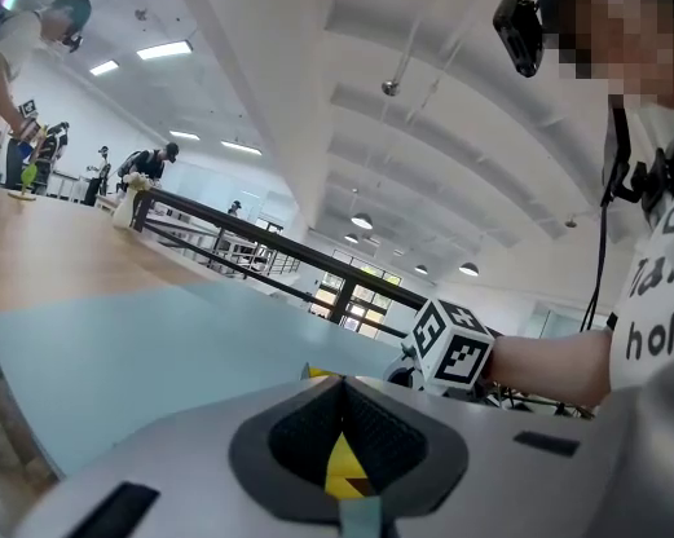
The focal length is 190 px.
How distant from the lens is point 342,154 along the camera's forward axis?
4.09 metres

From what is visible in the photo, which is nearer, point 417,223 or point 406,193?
point 406,193

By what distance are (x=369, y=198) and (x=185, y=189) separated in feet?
15.60

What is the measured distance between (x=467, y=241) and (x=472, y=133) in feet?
10.25

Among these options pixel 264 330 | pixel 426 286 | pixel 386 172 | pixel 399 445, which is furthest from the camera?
pixel 426 286

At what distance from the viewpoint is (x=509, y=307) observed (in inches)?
161.51

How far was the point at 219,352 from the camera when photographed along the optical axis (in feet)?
1.00

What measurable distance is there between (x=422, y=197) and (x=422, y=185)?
30.8cm

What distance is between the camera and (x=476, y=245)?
15.323 feet

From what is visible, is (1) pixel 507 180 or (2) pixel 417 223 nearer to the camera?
(1) pixel 507 180

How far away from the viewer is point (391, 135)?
309.7cm

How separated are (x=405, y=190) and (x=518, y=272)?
12.142ft

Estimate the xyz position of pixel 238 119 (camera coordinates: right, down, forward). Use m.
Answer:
(-2.014, -3.131, 3.299)

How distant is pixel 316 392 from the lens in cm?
8.2

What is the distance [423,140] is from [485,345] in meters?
3.70

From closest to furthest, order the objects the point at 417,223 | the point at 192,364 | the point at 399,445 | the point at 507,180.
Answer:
the point at 399,445
the point at 192,364
the point at 507,180
the point at 417,223

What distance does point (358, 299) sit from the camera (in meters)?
7.16

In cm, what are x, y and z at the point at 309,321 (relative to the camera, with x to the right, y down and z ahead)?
(-10.3, 19.7, 71.2)

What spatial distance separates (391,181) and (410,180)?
0.44m

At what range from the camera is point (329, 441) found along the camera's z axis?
0.08 metres

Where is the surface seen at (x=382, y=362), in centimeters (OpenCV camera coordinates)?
(14.3, 29.4, 56.3)

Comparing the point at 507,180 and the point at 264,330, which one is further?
the point at 507,180

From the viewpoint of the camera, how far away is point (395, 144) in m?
3.27
